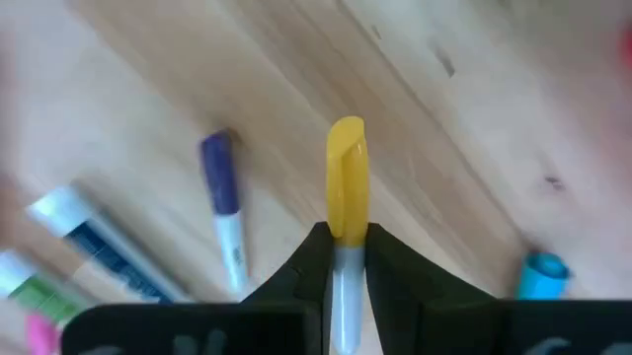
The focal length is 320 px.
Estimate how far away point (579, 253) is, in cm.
15.8
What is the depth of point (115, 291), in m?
0.18
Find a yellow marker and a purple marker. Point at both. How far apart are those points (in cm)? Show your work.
Yellow marker: pixel (348, 157), depth ≈ 8.7 cm
Purple marker: pixel (215, 144), depth ≈ 13.4 cm
Offset across the image ≈ 5.2 cm
Depth offset = 13.4 - 8.7 = 4.7 cm
Distance = √(offset across the image² + depth offset²) = √(5.2² + 4.7²) = 7.0 cm
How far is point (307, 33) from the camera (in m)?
0.12
